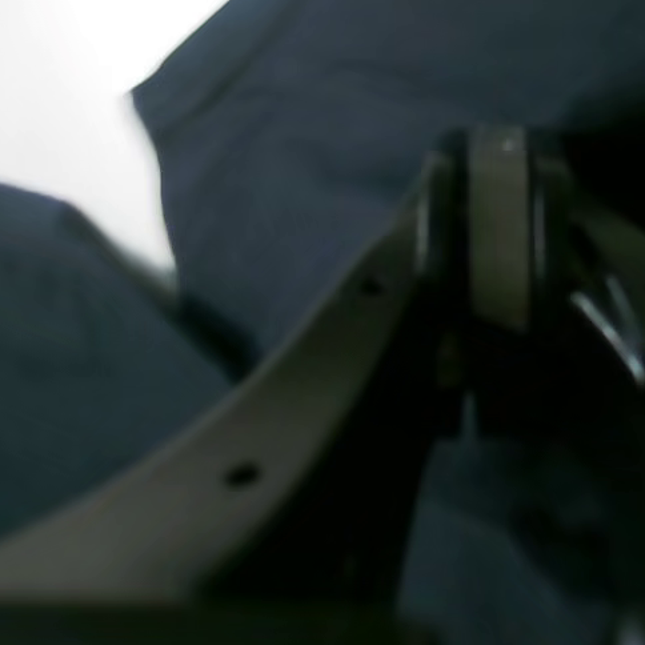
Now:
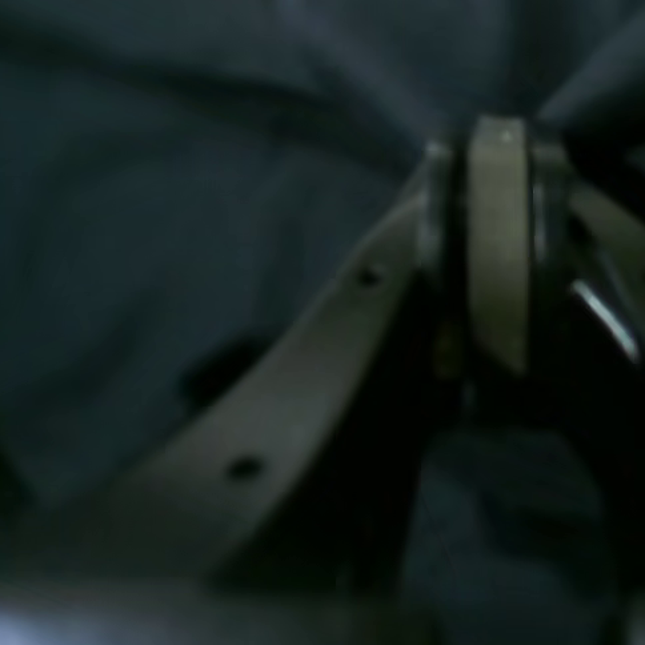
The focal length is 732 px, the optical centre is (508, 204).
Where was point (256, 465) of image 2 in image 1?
on the gripper
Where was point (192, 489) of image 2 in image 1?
on the gripper
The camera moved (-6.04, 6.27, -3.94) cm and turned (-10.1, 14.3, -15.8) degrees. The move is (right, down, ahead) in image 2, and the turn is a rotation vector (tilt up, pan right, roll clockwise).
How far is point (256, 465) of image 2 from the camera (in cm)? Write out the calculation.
In image 1: it moves with the camera, so can't triangulate
Depth ≈ 5.8 cm
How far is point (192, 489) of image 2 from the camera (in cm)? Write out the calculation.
In image 1: it moves with the camera, so can't triangulate
Depth ≈ 5.4 cm
